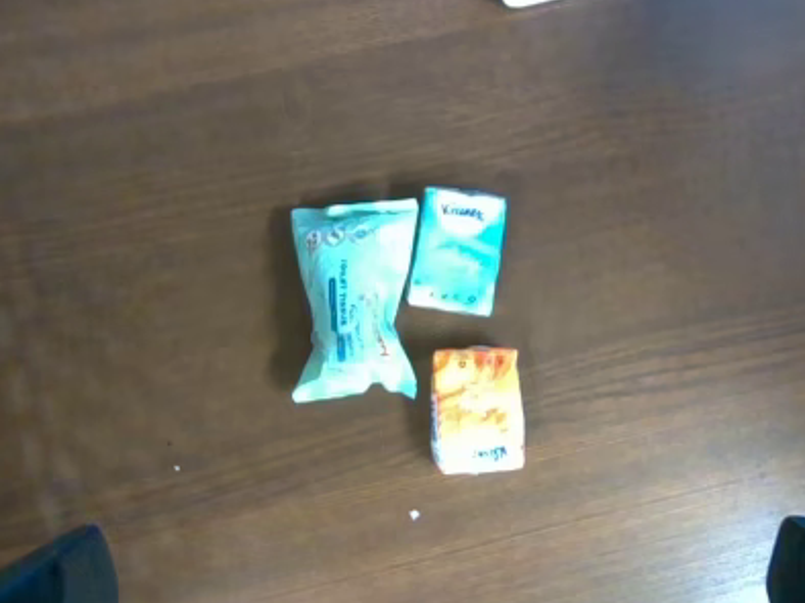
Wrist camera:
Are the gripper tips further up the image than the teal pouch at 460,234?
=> No.
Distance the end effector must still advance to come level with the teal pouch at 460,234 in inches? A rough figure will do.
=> Looks like 13 in.
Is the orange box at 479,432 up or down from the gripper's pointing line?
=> Move the gripper down.
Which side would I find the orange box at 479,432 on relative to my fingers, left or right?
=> The answer is right.
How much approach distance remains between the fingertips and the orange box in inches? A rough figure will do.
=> 10 in forward.
